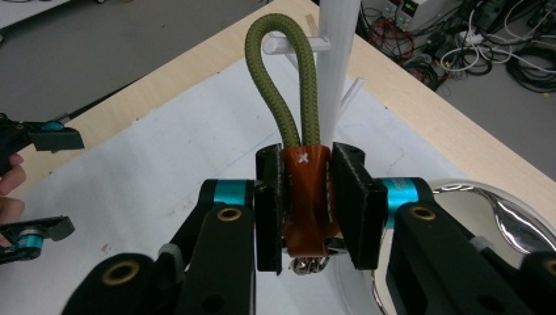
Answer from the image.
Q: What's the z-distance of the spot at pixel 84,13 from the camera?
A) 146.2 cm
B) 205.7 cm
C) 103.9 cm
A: A
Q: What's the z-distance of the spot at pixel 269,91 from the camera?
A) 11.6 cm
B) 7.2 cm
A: A
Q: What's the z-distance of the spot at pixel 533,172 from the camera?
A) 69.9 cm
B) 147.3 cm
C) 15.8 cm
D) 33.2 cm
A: D
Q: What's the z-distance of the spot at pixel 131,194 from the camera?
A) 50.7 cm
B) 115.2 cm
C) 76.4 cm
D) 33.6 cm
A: D
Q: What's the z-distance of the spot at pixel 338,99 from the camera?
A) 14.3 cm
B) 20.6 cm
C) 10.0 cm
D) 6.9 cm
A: B
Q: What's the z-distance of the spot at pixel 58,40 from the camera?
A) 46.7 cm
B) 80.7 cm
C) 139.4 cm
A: C
